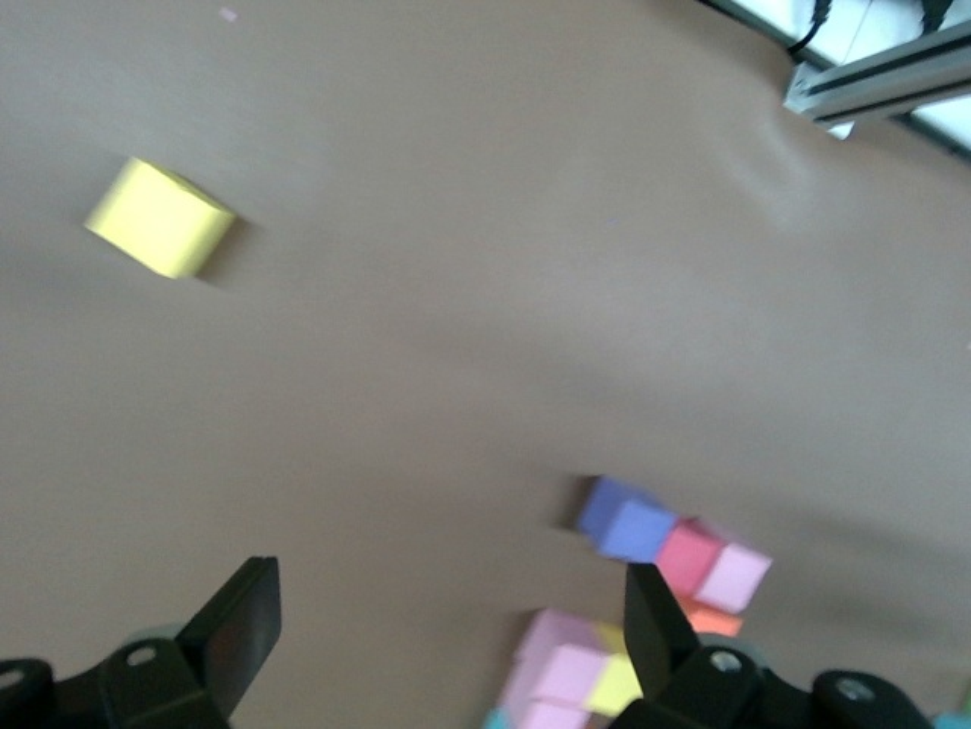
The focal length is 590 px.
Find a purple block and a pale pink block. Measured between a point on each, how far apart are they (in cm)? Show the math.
Purple block: at (628, 524), depth: about 55.9 cm
Pale pink block: at (739, 568), depth: about 59.8 cm
Offset in the image plane: about 13.5 cm
Depth offset = 59.8 - 55.9 = 3.9 cm
Total distance = sqrt(offset in the image plane^2 + depth offset^2) = sqrt(13.5^2 + 3.9^2) = 14.1 cm
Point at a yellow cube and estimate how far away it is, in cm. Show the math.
Location: (160, 219)
Edges: (134, 258), (186, 180)
Span in pixels = sqrt((186 - 134)^2 + (258 - 180)^2) = 94 px
Real span: about 6.9 cm
Distance = focal length * real span / span in pixels = 590 * 6.9 / 94 = 43.3 cm
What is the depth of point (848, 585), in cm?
71.4
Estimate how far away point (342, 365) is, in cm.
53.3
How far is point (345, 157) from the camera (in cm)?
49.6
